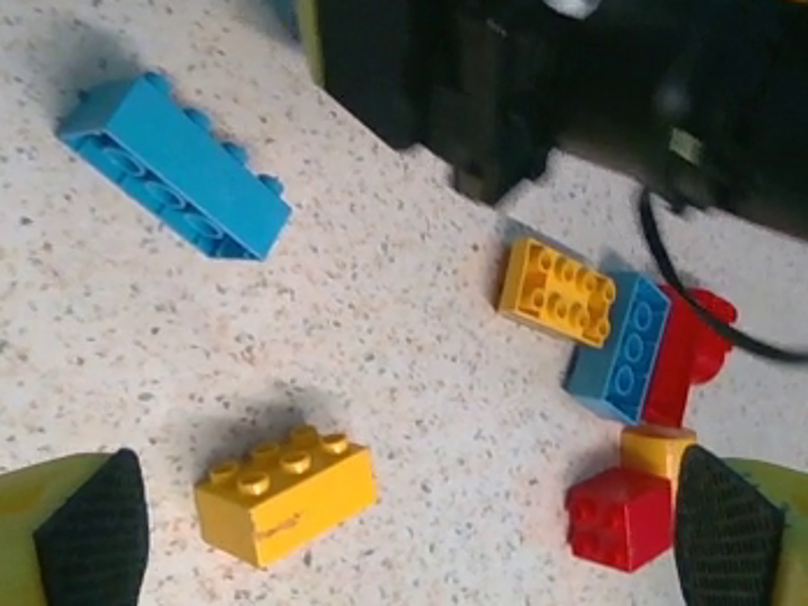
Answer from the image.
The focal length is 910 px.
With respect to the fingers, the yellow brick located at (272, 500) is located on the left.
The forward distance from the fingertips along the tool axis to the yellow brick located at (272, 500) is 0.126 m.
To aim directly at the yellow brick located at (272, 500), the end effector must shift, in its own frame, down.
